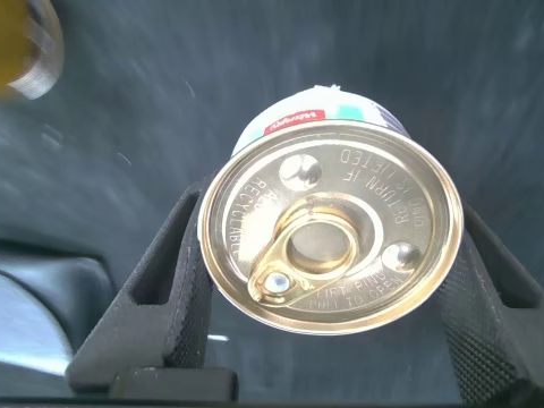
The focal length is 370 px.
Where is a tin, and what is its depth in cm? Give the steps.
Position in the image: (331, 215)
Edge pixels: (240, 308), (409, 139)
Apparent size = sqrt((409 - 240)**2 + (308 - 139)**2) = 239 px
Actual size ~ 6.4 cm
Distance = focal length * actual size / apparent size = 370 * 6.4 / 239 = 9.9 cm
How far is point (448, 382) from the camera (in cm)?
23.6
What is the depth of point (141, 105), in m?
0.179
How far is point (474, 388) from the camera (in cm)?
8.9
